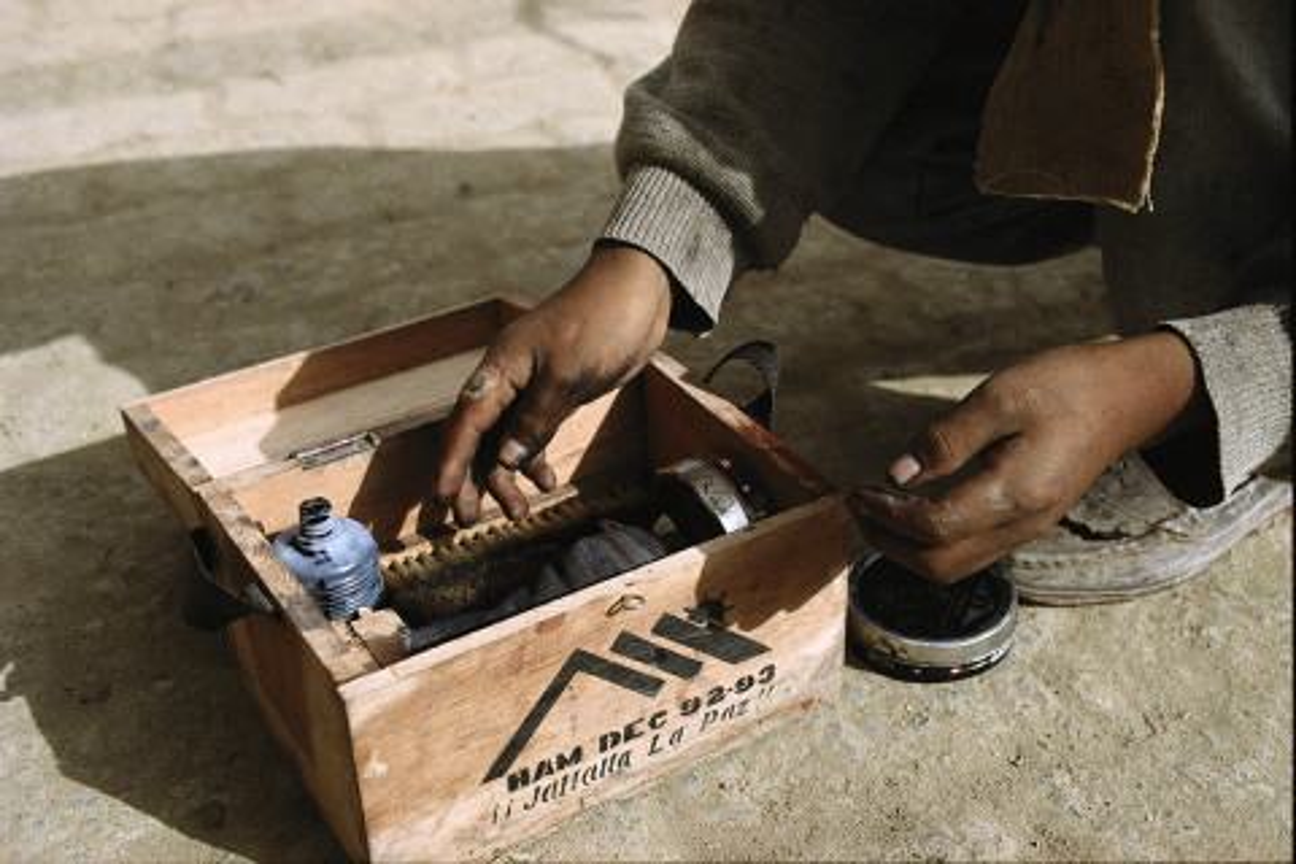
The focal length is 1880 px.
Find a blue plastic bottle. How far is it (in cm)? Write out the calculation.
Pixel: (333, 560)
Edge pixels: (298, 508), (365, 606)
Size in the image = sqrt((365 - 298)^2 + (606 - 508)^2) = 119 px
Real size: about 5.7 cm
Distance from the camera = focal length * real size / size in the image = 1880 * 5.7 / 119 = 90.1 cm
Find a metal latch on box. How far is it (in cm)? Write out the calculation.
Pixel: (336, 449)
Edge pixels: (290, 457), (376, 438)
Size in the image = sqrt((376 - 290)^2 + (457 - 438)^2) = 88 px
Real size: about 4.6 cm
Distance from the camera = focal length * real size / size in the image = 1880 * 4.6 / 88 = 98.3 cm
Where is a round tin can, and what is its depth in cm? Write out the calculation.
Pixel: (930, 619)
Edge pixels: (851, 611), (1013, 630)
Size in the image = sqrt((1013 - 851)^2 + (630 - 611)^2) = 163 px
Real size: about 8.7 cm
Distance from the camera = focal length * real size / size in the image = 1880 * 8.7 / 163 = 100.3 cm
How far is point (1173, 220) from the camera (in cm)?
98.7
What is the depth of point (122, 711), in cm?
97.1
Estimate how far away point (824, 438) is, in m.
1.193
